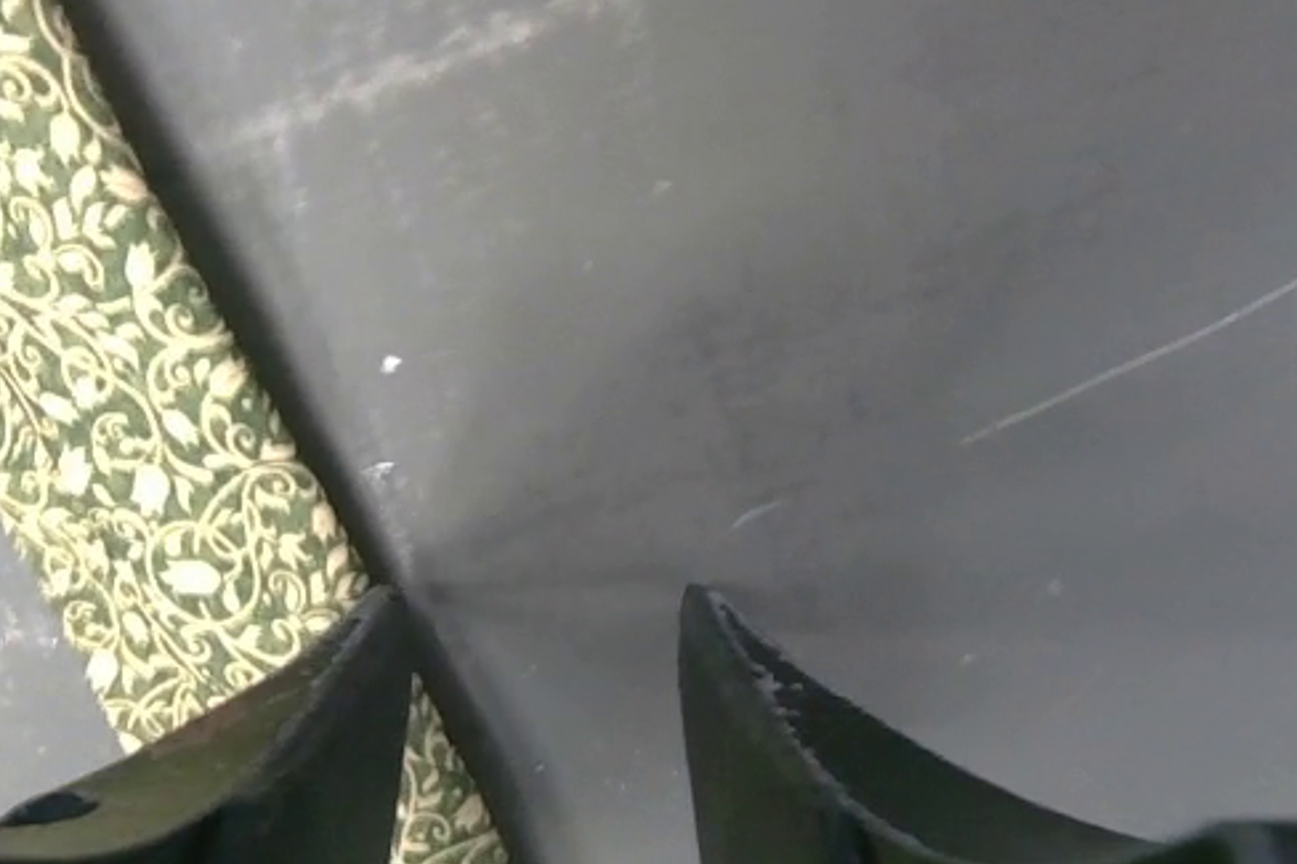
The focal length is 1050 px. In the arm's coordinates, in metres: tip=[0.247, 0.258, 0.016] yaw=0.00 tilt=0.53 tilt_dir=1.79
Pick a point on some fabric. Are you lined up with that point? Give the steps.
Fabric: pixel (67, 344)
Going straight down, the gripper lands at: (549, 597)
Offset right in the picture ≈ -0.068 m
Offset up in the picture ≈ 0.036 m
Picture right, in the arm's axes = (cos(yaw), sin(yaw)) = (cos(0.00), sin(0.00)) = (1.000, 0.000)
Picture up, in the arm's axes = (-sin(yaw), cos(yaw)) = (0.000, 1.000)
Move = offset right × picture right + offset up × picture up = -0.068 × (1.000, 0.000) + 0.036 × (0.000, 1.000) = (-0.068, 0.036) m
Target = tip + move = (0.247, 0.258) + (-0.068, 0.036) = (0.179, 0.294) m
Length of the move = √((-0.068)² + 0.036²) = 0.077 m
Lined up (within 0.02 m)? 0.077 ≥ 0.02, so no
